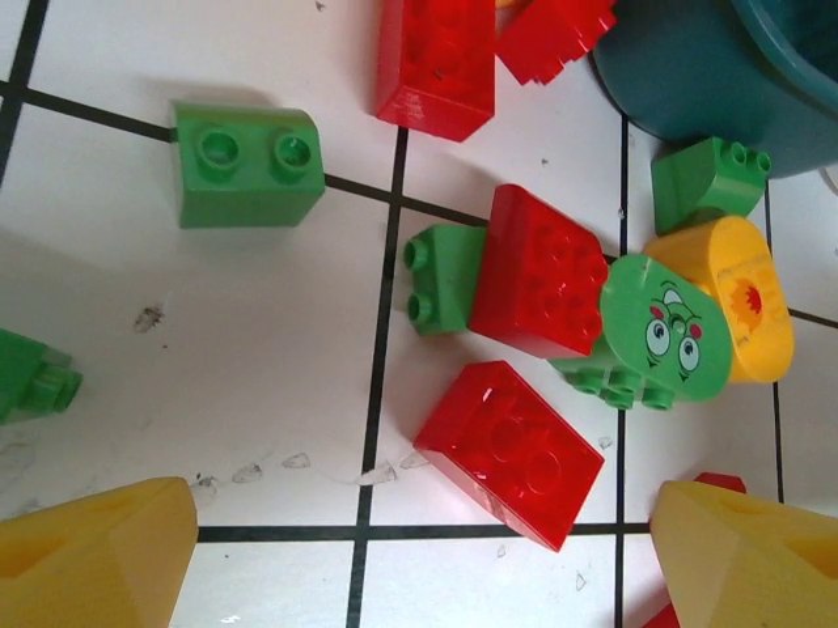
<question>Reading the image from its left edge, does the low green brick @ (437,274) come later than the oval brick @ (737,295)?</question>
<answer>no</answer>
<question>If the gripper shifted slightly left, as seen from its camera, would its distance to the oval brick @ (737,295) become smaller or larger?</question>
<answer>larger</answer>
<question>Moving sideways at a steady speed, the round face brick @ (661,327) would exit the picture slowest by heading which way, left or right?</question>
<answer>left</answer>
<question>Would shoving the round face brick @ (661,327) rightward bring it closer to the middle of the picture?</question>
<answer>no</answer>
